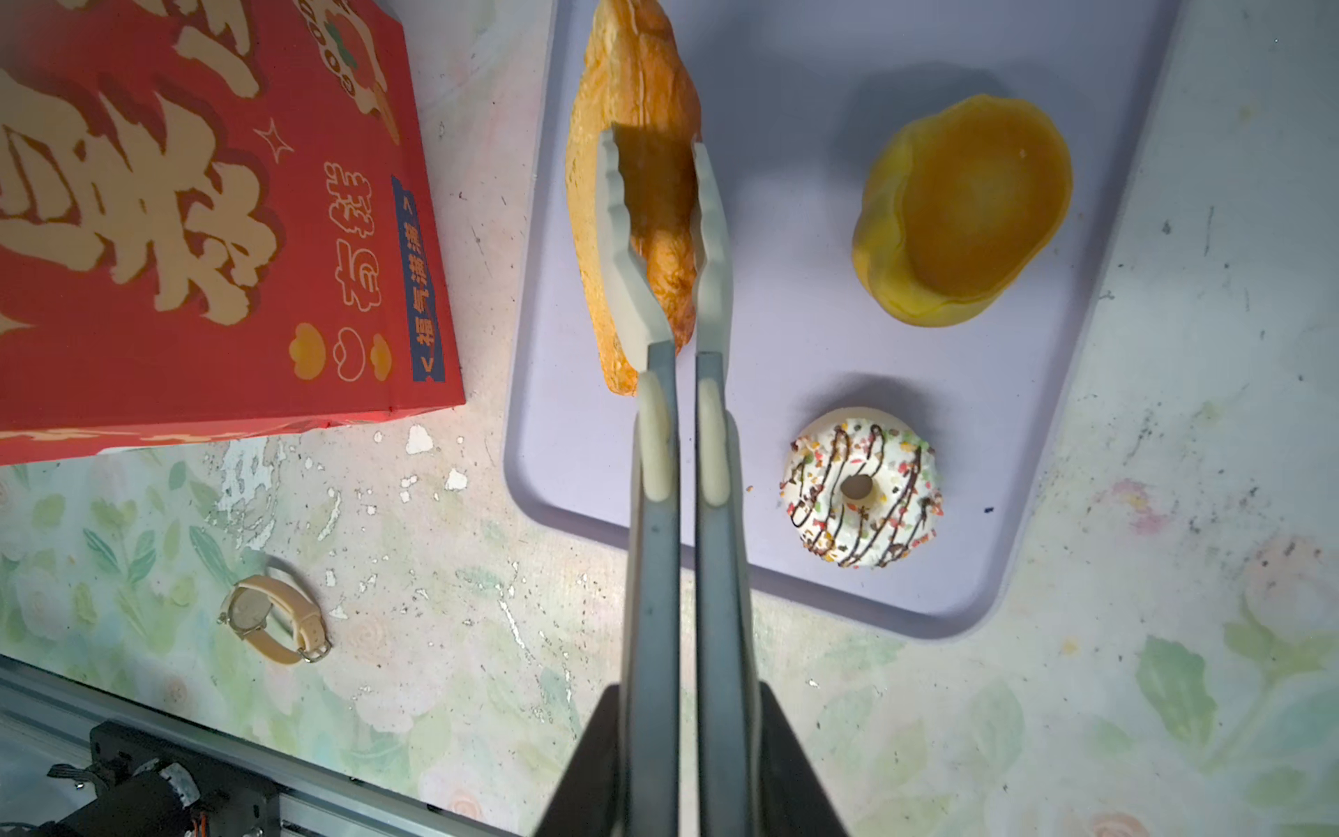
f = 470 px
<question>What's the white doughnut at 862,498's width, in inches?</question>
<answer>2.6 in</answer>
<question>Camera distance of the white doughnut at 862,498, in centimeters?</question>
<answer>22.4 cm</answer>
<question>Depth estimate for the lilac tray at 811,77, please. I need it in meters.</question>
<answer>0.224 m</answer>
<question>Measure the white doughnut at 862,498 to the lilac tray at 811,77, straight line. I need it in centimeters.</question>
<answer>18.9 cm</answer>
